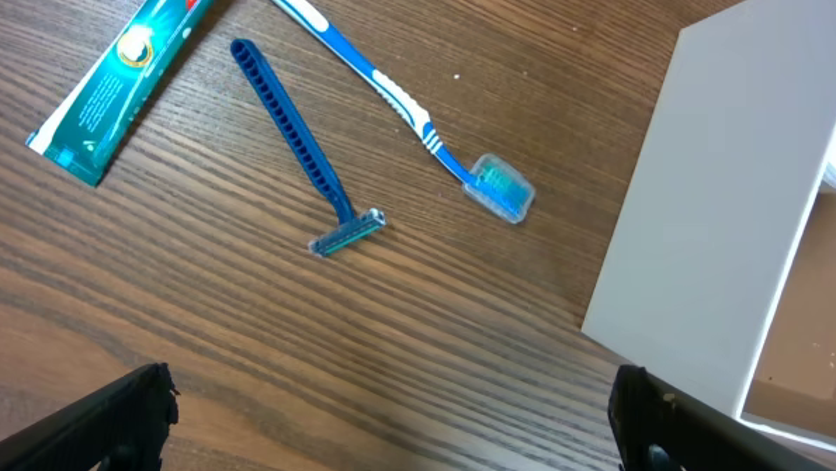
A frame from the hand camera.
[request] Suppose a bug flipped the camera feed horizontally. Would the blue-and-white toothbrush seen at column 498, row 187 then show up to the right or left of the blue razor seen at column 357, row 227?
[reply] Left.
[request] In this photo, which way should my eyes move to go from the blue-and-white toothbrush seen at column 498, row 187 to the toothpaste tube seen at column 79, row 134, left or right?
[reply] Left.
[request] If this image were rotated a full 360 degrees, on which side of the toothpaste tube seen at column 79, row 134 would the blue razor seen at column 357, row 227 be, left or right?
[reply] Right.
